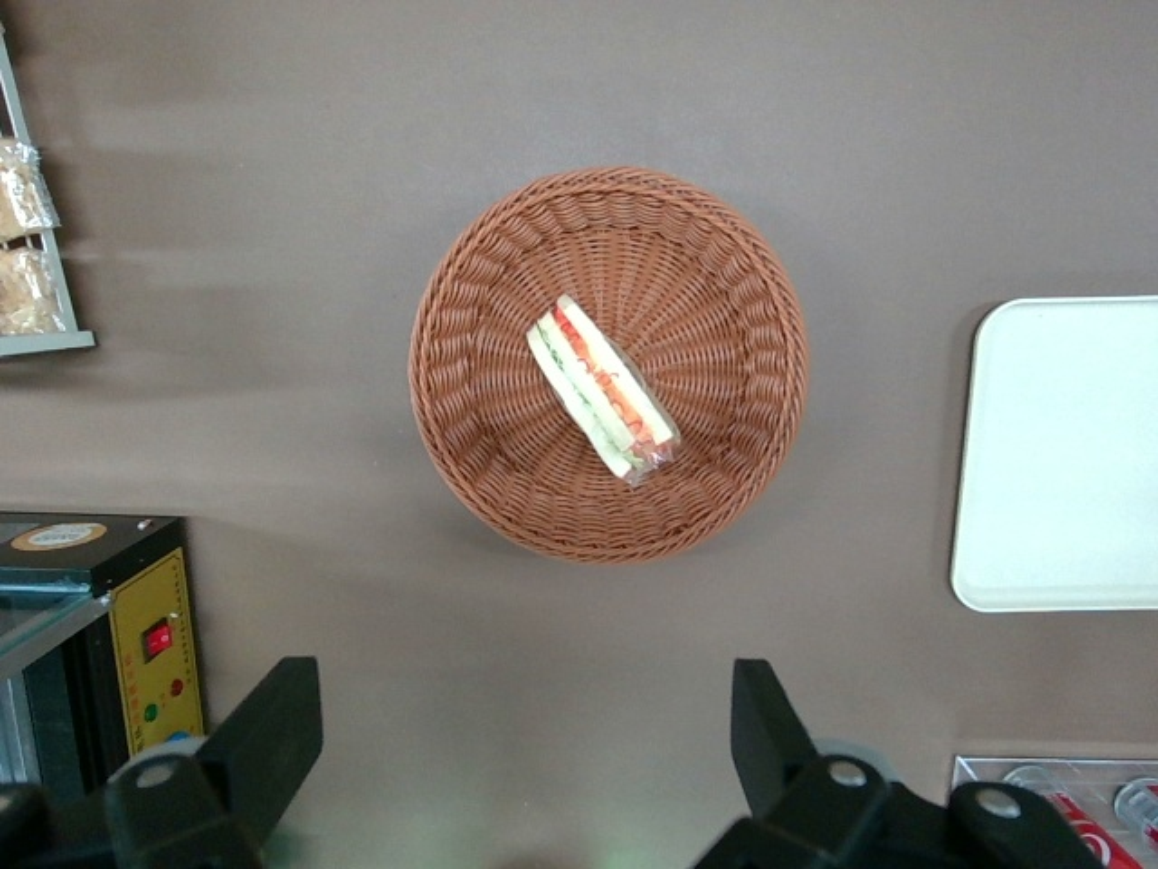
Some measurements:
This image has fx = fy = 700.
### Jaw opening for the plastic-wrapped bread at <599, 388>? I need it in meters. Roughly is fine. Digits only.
0.06

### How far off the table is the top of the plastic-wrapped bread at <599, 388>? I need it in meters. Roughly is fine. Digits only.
0.13

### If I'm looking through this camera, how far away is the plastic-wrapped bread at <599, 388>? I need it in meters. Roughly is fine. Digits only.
0.48

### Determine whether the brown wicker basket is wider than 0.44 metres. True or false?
false

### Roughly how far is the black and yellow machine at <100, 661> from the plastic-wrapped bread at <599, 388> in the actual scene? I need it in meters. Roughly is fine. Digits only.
0.41

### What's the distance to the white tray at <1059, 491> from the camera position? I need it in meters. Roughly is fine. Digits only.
0.59

